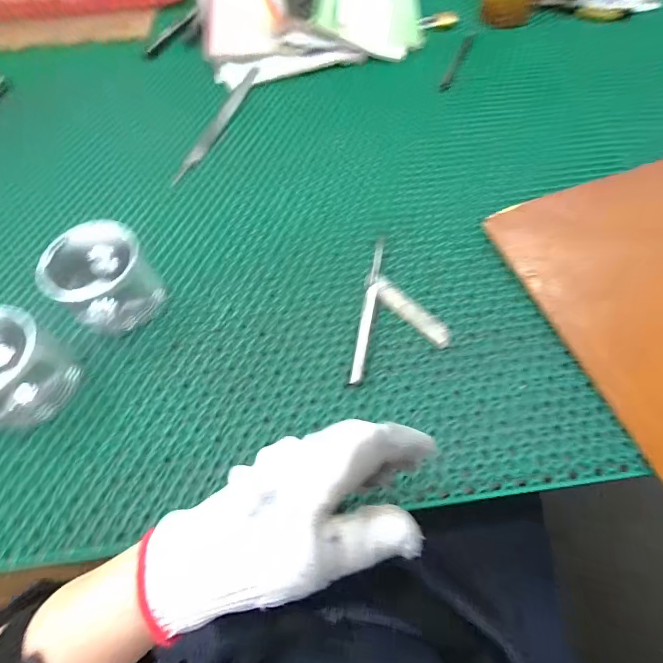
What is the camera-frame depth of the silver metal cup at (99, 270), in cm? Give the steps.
Edge pixels: (71, 227), (131, 331)
Physical size across the view ≈ 11.2 cm
Size in the image = √((131 − 71)² + (331 − 227)²) = 120 px
Focal length ≈ 370 px
Distance from the camera = focal length × physical size ÷ size in the image = 370 × 11.2 ÷ 120 = 34.5 cm
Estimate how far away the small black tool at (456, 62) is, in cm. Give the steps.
Edge pixels: (473, 33), (441, 92)
Physical size across the view ≈ 9.7 cm
Size in the image = √((473 − 441)² + (92 − 33)²) = 67 px
Distance from the camera = focal length × physical size ÷ size in the image = 370 × 9.7 ÷ 67 = 53.6 cm
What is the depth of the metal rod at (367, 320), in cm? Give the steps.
Edge pixels: (382, 239), (355, 385)
Physical size across the view ≈ 14.2 cm
Size in the image = √((382 − 355)² + (385 − 239)²) = 148 px
Distance from the camera = focal length × physical size ÷ size in the image = 370 × 14.2 ÷ 148 = 35.5 cm
